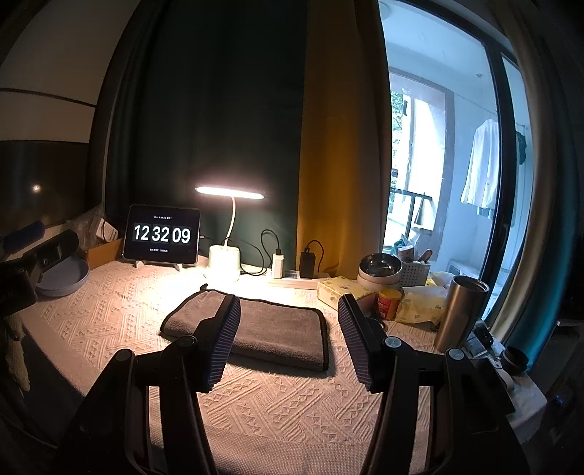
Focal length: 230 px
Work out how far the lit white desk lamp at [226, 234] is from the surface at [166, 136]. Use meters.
Estimated: 0.390m.
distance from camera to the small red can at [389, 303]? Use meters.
Close to 0.470m.
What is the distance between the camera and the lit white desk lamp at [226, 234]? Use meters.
Somewhere near 0.684m.
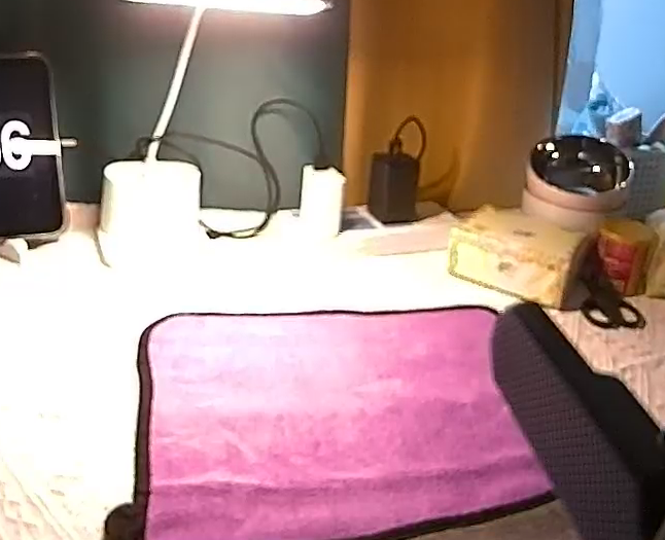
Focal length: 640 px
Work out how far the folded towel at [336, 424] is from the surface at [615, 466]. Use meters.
Estimated: 0.325m.
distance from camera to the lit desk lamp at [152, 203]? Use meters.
Close to 0.563m.
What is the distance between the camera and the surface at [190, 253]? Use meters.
Somewhere near 0.583m.
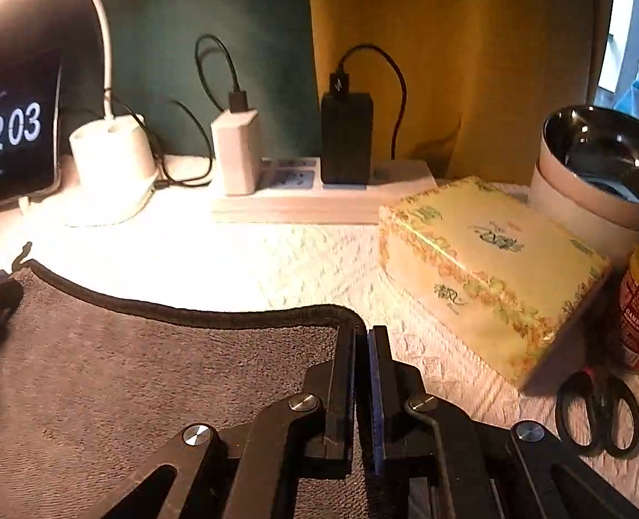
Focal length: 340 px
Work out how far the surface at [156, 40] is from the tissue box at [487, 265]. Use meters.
Estimated: 0.336m.
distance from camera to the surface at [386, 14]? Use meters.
Close to 0.223m.
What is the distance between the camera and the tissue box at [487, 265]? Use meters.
Somewhere near 0.151m.
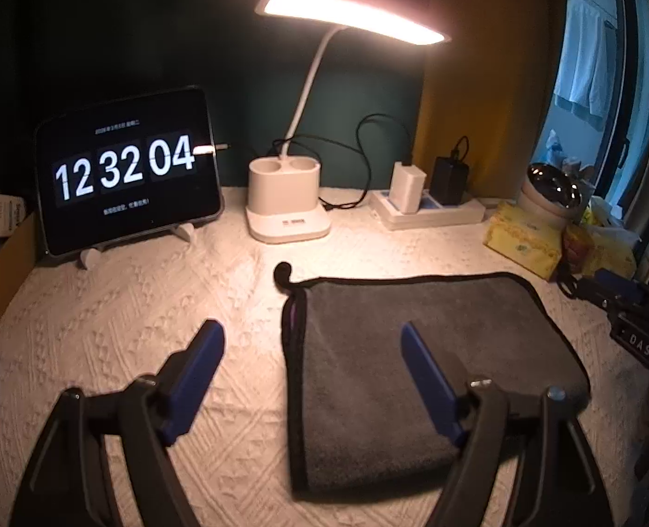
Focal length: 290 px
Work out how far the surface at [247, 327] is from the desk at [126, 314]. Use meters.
Estimated: 0.122m.
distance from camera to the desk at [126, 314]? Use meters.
Close to 0.221m.
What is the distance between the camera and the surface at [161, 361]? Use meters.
Somewhere near 0.195m.
